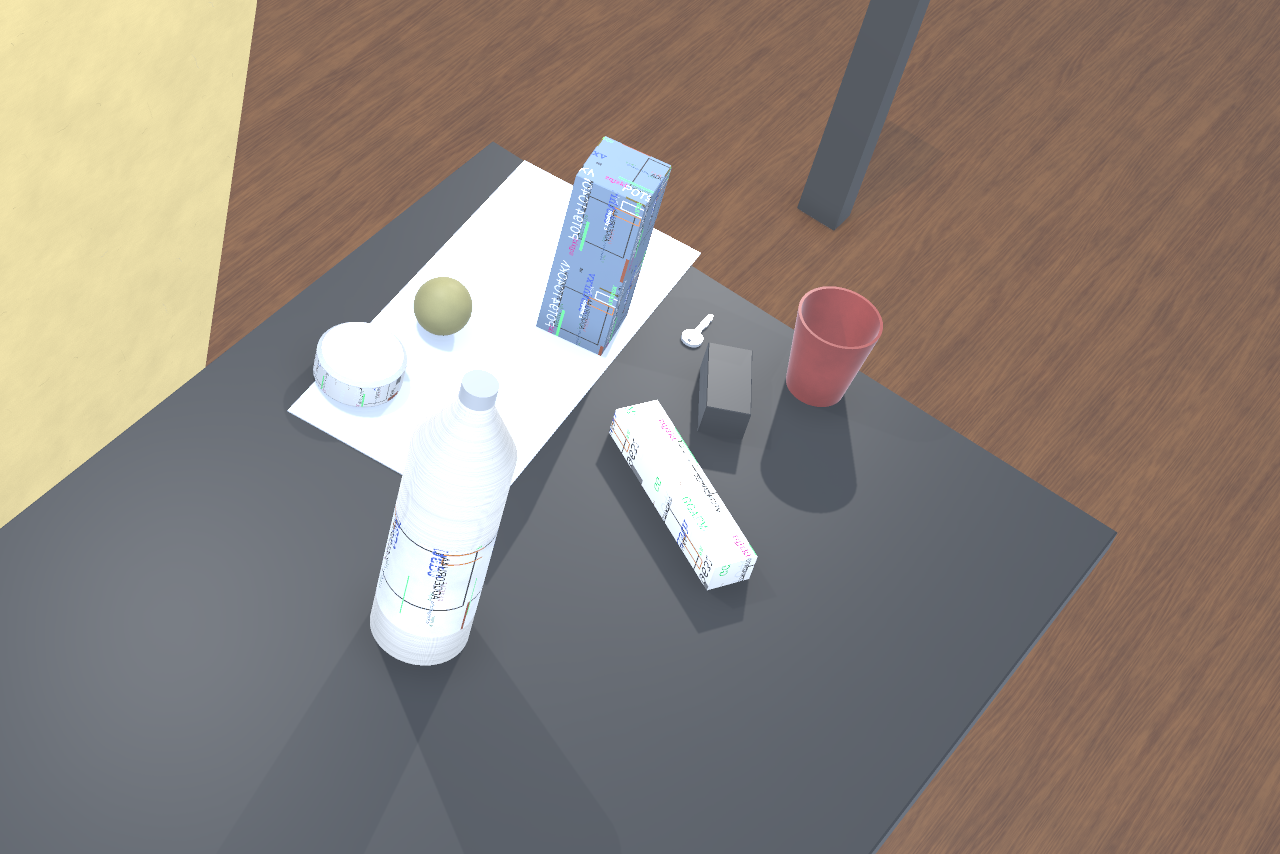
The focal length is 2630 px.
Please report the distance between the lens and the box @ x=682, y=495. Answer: 8.0 feet
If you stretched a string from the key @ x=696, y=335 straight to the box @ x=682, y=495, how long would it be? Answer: 0.8 feet
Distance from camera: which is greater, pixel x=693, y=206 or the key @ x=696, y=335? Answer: pixel x=693, y=206
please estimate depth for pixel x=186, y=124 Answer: 9.4 feet
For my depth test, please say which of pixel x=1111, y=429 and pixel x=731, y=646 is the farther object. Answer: pixel x=1111, y=429
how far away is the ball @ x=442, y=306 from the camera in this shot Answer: 8.2 feet
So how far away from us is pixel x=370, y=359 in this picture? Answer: 8.1 feet
